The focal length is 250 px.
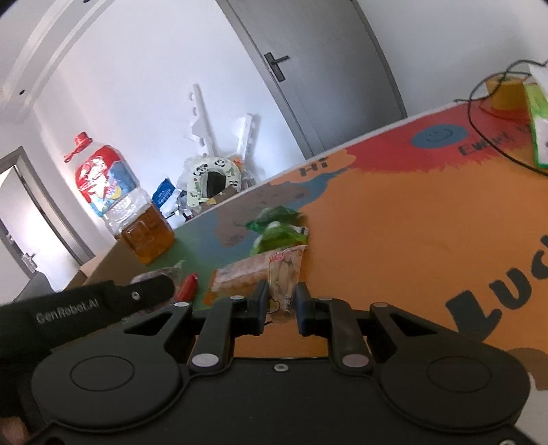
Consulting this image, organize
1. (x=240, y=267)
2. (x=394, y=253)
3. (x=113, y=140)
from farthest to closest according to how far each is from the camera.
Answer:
(x=113, y=140) > (x=240, y=267) > (x=394, y=253)

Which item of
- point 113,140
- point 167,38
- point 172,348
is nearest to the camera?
point 172,348

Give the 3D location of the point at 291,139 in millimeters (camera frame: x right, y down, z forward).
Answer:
(78, -637, 1801)

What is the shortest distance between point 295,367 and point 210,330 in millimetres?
30

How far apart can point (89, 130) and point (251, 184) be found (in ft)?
5.259

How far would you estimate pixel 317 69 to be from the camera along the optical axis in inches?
60.02

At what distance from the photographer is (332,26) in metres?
1.340

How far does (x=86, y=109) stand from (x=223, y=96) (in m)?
1.308

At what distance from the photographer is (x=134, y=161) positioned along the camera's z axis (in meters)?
1.877

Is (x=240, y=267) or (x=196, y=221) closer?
(x=240, y=267)

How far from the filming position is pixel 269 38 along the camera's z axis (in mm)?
1408

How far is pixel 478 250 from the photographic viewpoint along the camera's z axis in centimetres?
15.3

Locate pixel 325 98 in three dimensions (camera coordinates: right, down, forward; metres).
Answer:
(0.315, -0.908, 1.635)

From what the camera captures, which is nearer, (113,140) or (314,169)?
(314,169)

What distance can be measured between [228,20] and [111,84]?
107.4 centimetres

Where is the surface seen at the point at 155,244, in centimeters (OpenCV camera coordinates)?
(-24.4, 3.5, 45.4)

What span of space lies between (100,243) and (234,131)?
1.967 metres

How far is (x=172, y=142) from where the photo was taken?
1.805 metres

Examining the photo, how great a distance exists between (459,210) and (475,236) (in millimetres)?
39

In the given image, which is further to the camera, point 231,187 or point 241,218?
point 231,187

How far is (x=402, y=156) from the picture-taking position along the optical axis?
320 millimetres

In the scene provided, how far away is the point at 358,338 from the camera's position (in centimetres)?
6.8

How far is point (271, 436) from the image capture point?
35 mm
